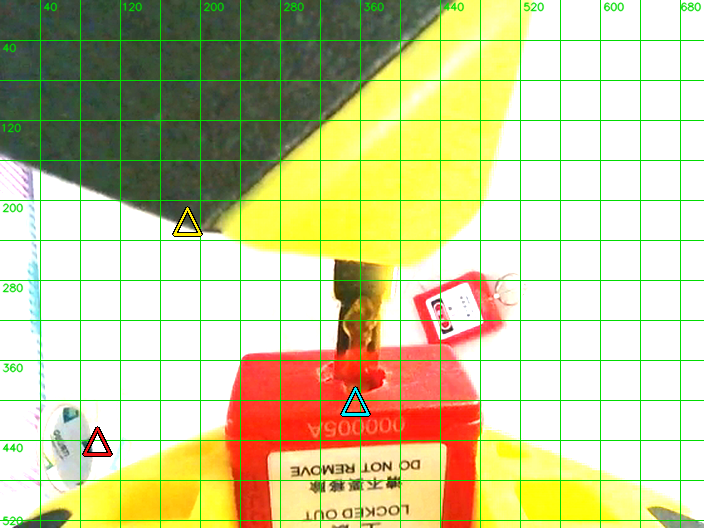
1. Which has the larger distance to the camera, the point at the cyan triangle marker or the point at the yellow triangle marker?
point at the cyan triangle marker
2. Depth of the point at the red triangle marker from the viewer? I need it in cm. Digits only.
42
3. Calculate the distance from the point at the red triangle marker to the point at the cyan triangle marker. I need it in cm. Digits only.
44
